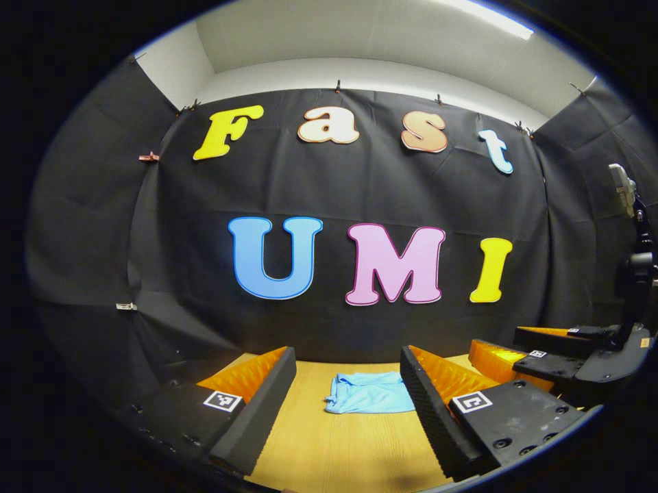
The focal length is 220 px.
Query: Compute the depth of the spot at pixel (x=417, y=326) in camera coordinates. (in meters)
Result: The camera is separated from the spot at pixel (x=417, y=326) by 0.656 m.
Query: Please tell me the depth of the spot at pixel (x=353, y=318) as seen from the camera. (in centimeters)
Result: The spot at pixel (x=353, y=318) has a depth from the camera of 67.2 cm.
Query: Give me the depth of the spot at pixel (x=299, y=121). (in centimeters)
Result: The spot at pixel (x=299, y=121) is at a depth of 70.1 cm.
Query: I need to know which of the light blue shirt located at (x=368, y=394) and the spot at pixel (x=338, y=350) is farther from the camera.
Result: Of the light blue shirt located at (x=368, y=394) and the spot at pixel (x=338, y=350), the one with the larger depth is the spot at pixel (x=338, y=350).
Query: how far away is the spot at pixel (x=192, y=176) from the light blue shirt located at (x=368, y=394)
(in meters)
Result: Between the light blue shirt located at (x=368, y=394) and the spot at pixel (x=192, y=176), the distance is 1.026 m.
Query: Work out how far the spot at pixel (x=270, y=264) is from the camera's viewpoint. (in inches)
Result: Seen from the camera, the spot at pixel (x=270, y=264) lies at a depth of 26.2 in.
